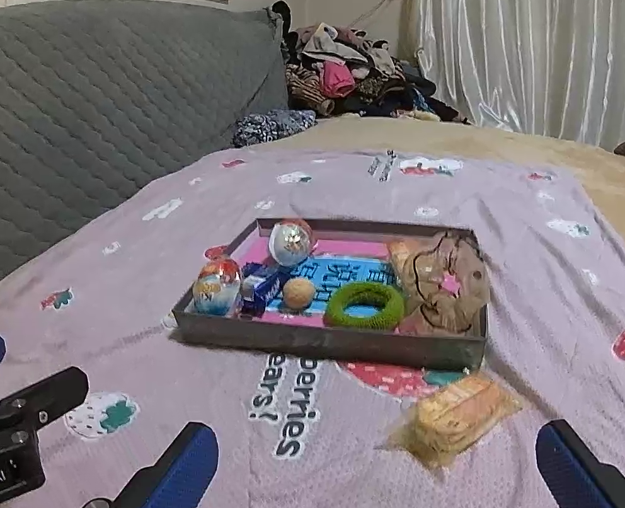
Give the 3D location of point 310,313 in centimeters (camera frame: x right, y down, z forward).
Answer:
(-0.2, 6.1, 39.9)

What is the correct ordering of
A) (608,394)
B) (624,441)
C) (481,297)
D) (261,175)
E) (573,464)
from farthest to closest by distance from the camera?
(261,175) > (481,297) > (608,394) > (624,441) > (573,464)

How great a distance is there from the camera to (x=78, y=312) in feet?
1.408

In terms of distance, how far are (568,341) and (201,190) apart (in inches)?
28.31

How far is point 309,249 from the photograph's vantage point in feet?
1.612

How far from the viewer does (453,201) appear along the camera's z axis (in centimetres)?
63.1

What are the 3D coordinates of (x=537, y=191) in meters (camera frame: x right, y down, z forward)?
(0.439, -0.139, 0.674)

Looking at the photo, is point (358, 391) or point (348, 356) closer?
point (358, 391)

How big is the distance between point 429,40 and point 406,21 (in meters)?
0.255

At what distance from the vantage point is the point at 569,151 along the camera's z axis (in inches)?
45.18

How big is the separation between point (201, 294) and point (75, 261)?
1.140 feet

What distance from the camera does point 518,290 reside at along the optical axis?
39.1cm

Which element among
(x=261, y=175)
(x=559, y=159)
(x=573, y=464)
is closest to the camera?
(x=573, y=464)

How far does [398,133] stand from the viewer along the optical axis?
1299mm

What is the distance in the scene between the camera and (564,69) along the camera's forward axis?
2.021 metres

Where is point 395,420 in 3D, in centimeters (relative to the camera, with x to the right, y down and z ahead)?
(5.9, 12.1, 26.0)

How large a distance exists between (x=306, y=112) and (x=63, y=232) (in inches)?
44.89

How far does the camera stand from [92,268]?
532 mm

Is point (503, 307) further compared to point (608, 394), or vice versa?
point (503, 307)

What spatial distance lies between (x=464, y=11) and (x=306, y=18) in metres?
1.104

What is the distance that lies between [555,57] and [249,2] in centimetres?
195.6

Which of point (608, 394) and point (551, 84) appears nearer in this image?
point (608, 394)

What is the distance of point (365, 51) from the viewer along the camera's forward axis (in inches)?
77.57
